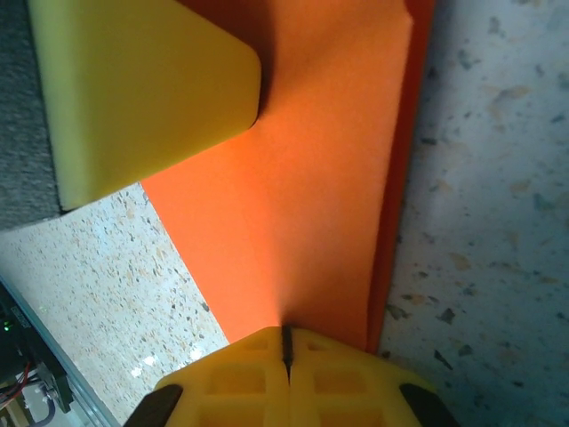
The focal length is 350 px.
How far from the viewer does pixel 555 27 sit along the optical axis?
0.138ft

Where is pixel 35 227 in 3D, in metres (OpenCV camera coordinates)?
(-0.171, 0.007, 0.236)

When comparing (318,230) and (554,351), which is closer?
(554,351)

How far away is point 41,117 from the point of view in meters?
0.044

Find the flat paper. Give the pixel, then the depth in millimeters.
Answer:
(312, 205), 73 millimeters

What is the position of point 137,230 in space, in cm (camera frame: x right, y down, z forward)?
(-5.8, 0.5, 13.5)

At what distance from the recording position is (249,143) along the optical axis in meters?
0.079

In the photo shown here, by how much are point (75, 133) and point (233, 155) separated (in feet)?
0.133

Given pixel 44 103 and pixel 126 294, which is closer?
pixel 44 103

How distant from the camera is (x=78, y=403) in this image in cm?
35.5

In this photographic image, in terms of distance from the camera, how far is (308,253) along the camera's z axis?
0.253 feet

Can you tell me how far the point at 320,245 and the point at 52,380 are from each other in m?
0.403

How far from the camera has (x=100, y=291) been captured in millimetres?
188

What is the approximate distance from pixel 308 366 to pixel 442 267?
32 millimetres

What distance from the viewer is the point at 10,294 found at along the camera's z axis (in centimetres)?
41.0

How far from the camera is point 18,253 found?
0.306 metres

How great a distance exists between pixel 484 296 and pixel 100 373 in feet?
0.899

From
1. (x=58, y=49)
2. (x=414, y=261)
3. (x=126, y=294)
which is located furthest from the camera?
(x=126, y=294)
